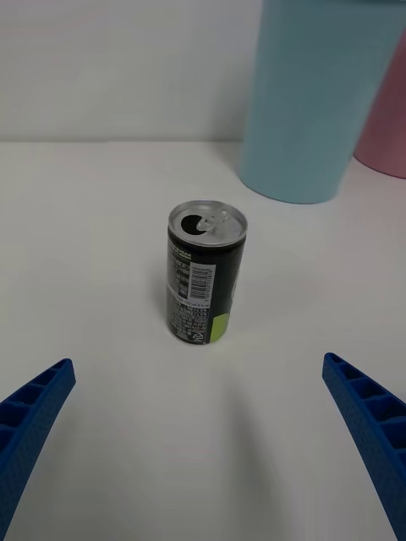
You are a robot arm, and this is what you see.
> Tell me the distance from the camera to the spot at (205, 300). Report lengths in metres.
0.232 m.
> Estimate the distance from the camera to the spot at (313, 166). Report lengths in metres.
0.411 m.
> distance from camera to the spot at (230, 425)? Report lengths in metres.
0.223 m.
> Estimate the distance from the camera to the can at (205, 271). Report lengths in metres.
0.214 m.
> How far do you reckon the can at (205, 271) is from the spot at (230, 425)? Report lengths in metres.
0.106 m.
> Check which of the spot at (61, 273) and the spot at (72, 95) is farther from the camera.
The spot at (72, 95).
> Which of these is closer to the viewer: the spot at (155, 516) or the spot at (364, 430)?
The spot at (364, 430).
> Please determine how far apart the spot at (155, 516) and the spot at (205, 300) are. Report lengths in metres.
0.129 m.
